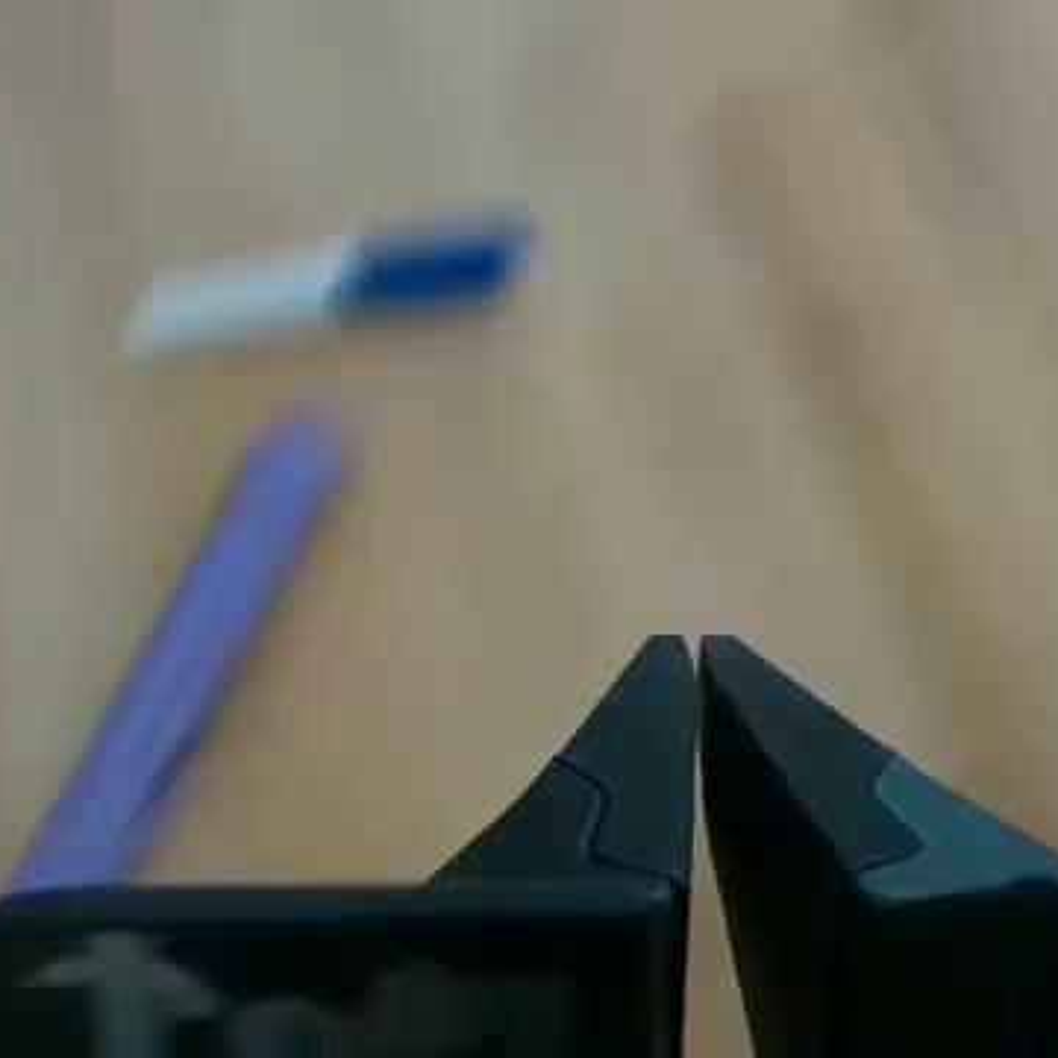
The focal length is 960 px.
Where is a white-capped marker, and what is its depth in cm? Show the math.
Position in the image: (424, 265)
Opposite edges: (130, 319), (526, 248)
Apparent span = √((526 − 130)² + (319 − 248)²) = 402 px
True span ≈ 9.3 cm
Distance = focal length × true span / apparent span = 960 × 9.3 / 402 = 22.2 cm
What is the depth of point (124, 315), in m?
0.220
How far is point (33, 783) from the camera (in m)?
0.189
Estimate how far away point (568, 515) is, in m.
0.194
